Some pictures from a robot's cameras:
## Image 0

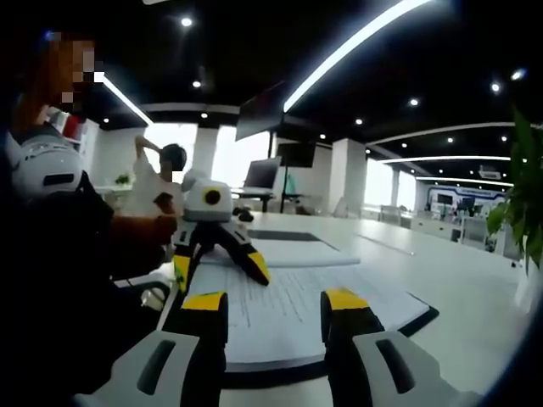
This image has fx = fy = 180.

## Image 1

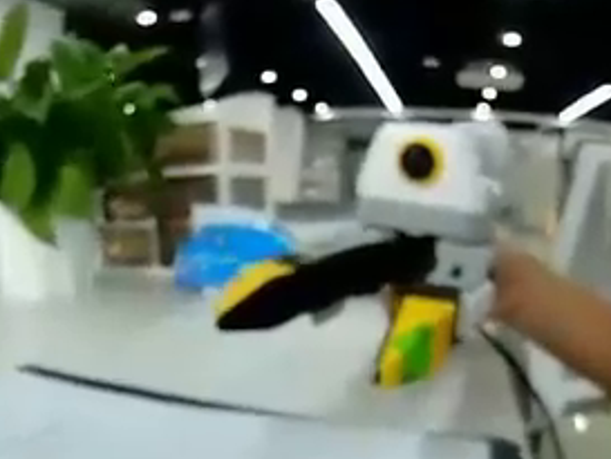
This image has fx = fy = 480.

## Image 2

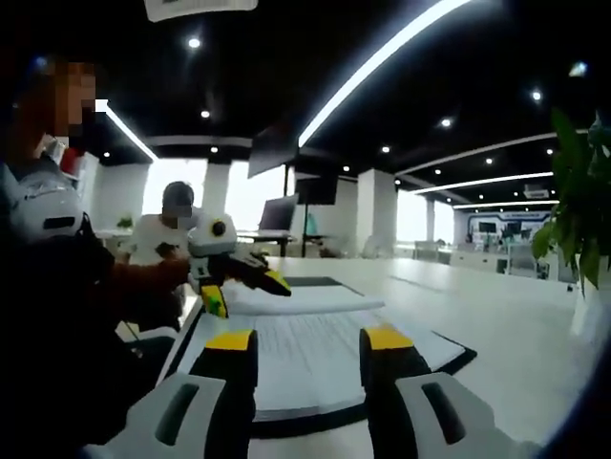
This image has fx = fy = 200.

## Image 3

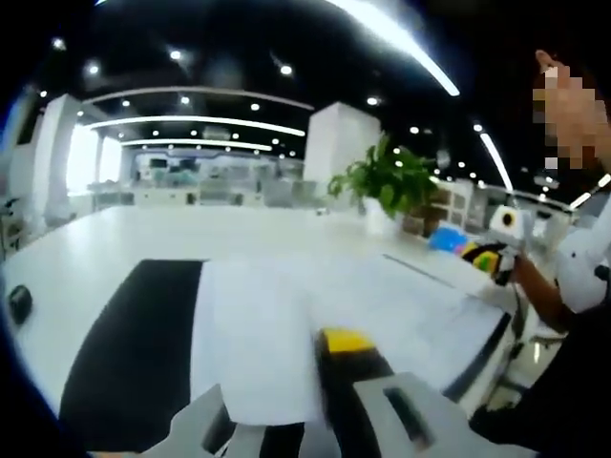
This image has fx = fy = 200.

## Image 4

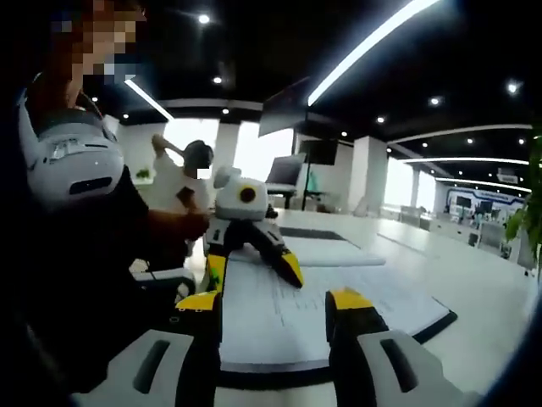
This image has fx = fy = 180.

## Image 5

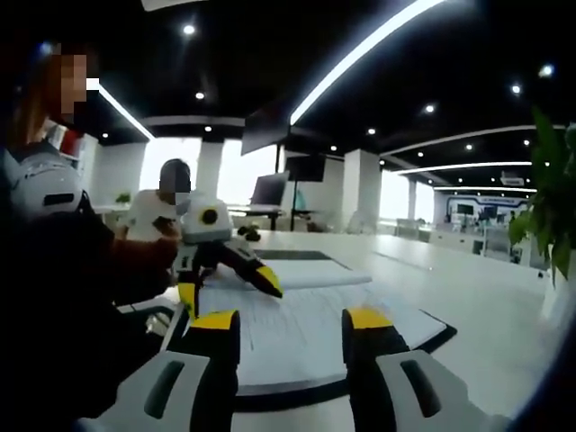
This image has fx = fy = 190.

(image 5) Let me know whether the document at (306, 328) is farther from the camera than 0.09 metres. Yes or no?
Yes.

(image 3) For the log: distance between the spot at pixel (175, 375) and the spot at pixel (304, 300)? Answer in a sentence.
I'd say 0.16 metres.

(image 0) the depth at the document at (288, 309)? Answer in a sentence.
I'd say 0.18 metres.

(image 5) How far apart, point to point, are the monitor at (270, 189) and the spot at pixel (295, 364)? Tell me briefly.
Roughly 1.16 metres.

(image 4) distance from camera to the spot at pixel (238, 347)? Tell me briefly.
Depth: 0.11 metres.

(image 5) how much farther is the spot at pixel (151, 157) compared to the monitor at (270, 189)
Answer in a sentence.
The spot at pixel (151, 157) is farther by 2.69 metres.

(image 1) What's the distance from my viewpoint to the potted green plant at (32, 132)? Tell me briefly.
Roughly 0.43 metres.

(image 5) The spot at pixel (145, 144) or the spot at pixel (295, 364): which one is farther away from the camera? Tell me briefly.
The spot at pixel (145, 144).

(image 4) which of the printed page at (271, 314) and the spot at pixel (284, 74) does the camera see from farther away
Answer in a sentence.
The spot at pixel (284, 74) lies farther out.

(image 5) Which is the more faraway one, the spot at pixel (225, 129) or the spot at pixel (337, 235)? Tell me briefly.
The spot at pixel (225, 129).

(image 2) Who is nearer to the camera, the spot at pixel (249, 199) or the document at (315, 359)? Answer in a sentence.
The document at (315, 359) is closer to the camera.

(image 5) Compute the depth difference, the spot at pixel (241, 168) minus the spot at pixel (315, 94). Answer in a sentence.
It's 2.35 metres farther away.

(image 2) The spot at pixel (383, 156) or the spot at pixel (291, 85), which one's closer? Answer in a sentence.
The nearer one is the spot at pixel (291, 85).

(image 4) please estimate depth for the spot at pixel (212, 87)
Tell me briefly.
3.13 metres from the camera.

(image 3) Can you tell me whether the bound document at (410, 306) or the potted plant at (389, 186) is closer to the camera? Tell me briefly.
The bound document, it seems.

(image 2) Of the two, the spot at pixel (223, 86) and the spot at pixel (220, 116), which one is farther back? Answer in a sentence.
The spot at pixel (220, 116) is the more distant one.

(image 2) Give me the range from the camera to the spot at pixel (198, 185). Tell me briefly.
About 4.31 metres.

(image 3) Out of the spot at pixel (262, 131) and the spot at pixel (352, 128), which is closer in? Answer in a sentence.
It looks like the spot at pixel (352, 128) is nearer.

